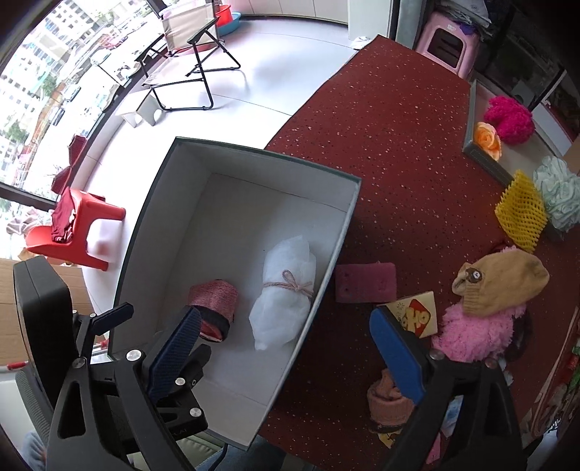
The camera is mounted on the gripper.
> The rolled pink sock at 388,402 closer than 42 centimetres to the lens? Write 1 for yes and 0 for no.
1
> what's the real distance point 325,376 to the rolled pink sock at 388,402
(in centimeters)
8.2 centimetres
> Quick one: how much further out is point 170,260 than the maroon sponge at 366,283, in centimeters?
5.5 centimetres
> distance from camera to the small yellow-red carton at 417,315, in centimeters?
20.0 centimetres
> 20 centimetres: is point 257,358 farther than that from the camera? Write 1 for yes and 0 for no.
1
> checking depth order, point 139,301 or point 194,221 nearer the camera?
point 139,301
